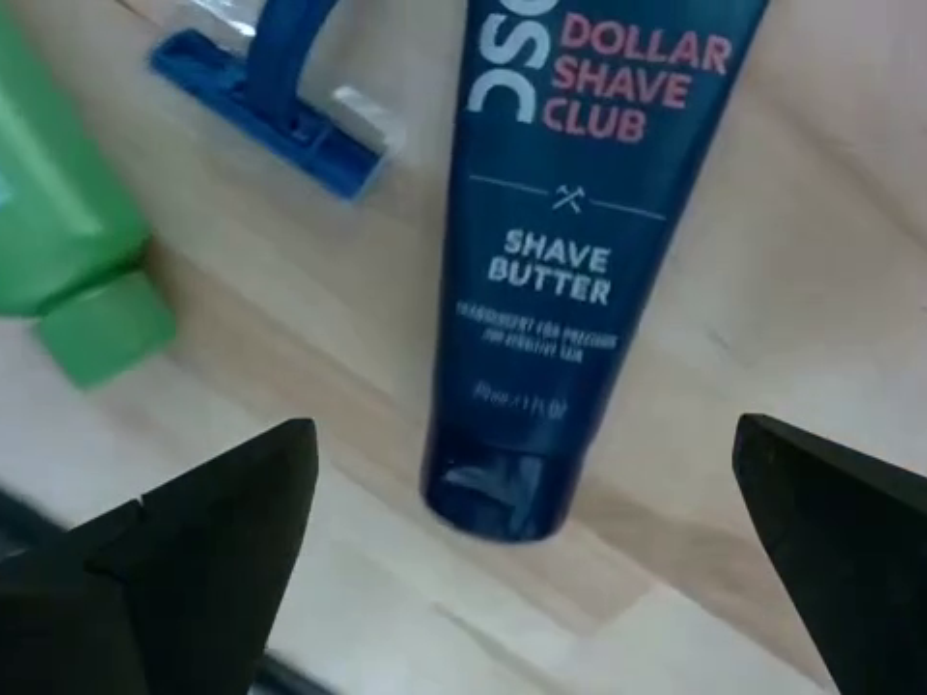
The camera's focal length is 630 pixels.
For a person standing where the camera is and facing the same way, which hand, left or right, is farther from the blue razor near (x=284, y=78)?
right
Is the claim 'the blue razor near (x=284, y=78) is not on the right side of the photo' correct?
yes
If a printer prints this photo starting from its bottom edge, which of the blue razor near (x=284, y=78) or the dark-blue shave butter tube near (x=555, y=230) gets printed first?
the dark-blue shave butter tube
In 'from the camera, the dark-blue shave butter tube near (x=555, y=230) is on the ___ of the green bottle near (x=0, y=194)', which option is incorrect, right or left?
left
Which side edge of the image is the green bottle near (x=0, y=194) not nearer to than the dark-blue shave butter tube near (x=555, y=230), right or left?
right
